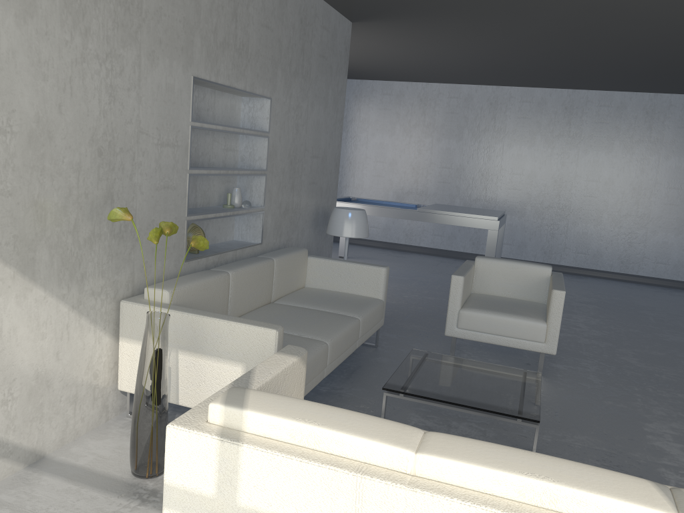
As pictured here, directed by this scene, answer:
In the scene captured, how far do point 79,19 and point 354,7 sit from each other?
2826 mm

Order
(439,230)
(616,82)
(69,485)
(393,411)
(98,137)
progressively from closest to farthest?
(69,485), (98,137), (393,411), (616,82), (439,230)

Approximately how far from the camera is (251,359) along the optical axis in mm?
2533

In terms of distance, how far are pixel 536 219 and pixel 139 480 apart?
23.3 ft

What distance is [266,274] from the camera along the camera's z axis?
3677 mm

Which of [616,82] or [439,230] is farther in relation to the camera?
[439,230]

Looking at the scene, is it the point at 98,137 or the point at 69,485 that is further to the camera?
the point at 98,137

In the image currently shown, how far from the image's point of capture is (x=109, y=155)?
8.45 feet

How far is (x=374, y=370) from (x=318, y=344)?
88cm

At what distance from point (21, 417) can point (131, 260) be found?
83 cm

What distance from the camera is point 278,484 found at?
1.47m

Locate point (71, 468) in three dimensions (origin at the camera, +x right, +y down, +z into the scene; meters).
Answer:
(-1.09, 0.85, 2.38)

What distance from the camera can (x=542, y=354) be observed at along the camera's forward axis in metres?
3.97

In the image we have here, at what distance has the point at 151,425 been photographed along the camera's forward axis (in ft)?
7.57

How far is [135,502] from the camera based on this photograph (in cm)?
220

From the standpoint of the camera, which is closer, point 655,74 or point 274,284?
point 274,284

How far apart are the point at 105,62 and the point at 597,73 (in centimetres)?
577

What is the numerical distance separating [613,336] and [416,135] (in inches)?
178

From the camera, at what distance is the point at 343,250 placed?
7926 mm

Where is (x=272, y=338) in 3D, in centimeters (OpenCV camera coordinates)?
(-29, 34, 249)

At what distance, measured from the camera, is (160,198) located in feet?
9.70

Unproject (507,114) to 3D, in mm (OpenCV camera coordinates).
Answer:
(2319, -1983, 8275)

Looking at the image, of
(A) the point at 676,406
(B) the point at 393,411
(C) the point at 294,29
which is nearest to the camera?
(B) the point at 393,411
